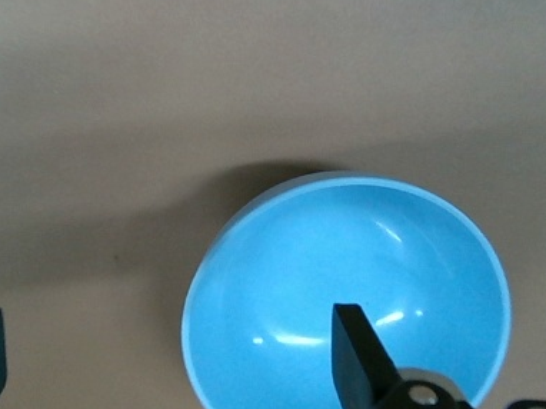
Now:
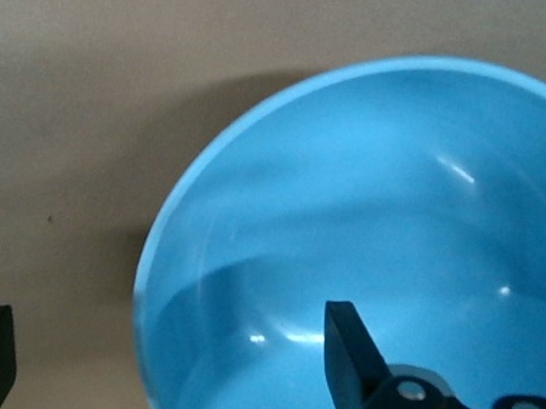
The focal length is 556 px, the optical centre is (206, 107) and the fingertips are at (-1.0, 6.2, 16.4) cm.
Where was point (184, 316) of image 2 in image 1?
[213, 324]
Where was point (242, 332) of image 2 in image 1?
[248, 336]
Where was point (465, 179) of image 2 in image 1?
[396, 240]
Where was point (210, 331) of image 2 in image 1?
[228, 334]
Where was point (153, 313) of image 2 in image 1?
[193, 324]
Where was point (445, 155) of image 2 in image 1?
[385, 225]
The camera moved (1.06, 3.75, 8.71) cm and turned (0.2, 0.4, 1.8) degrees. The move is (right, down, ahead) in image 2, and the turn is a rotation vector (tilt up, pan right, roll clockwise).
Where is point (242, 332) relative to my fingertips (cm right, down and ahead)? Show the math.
Same point in image 1: (248, 336)
Lens distortion: small
Corrected for the turn = (248, 336) rotated by (-0.2, -0.4, -1.8) degrees = (251, 337)
Shift in x = 251 − 242 = 9 px, too small to triangulate
Depth by eye ≈ 18.4 cm
Right of the camera = (x − centre x) × depth ÷ focal length = (242 − 206) × 18.4 ÷ 556 = 1.2 cm
Down from the camera = (y − centre y) × depth ÷ focal length = (332 − 107) × 18.4 ÷ 556 = 7.4 cm
Offset = (right, down, depth) − fingertips = (1.2, 7.4, 18.4) − (-1.0, 6.2, 16.4) = (2.2, 1.2, 2.0) cm
If I closed now, would that point be between the fingertips? no
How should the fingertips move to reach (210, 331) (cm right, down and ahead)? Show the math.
Same point in image 1: (228, 334)
Lens distortion: small
Corrected for the turn = (228, 334) rotated by (-0.2, -0.4, -1.8) degrees = (231, 335)
Shift in x = 231 − 210 = 21 px
Pixels from centre = 231 − 206 = 25 px
Depth = (focal length × move right − pixels from centre × move ahead) ÷ shift = (556 × 1.06 − 25 × 8.71) ÷ 21 = (589.36 − 217.75) ÷ 21 = 371.61 ÷ 21 = 17.7 cm
Right of the camera = (x − centre x) × depth ÷ focal length = (210 − 206) × 17.7 ÷ 556 = 0.1 cm
Down from the camera = (y − centre y) × depth ÷ focal length = (331 − 107) × 17.7 ÷ 556 = 7.1 cm
Offset = (right, down, depth) − fingertips = (0.1, 7.1, 17.7) − (-1.0, 6.2, 16.4) = (1.1, 0.9, 1.3) cm
If I closed now, would that point be between the fingertips? maybe
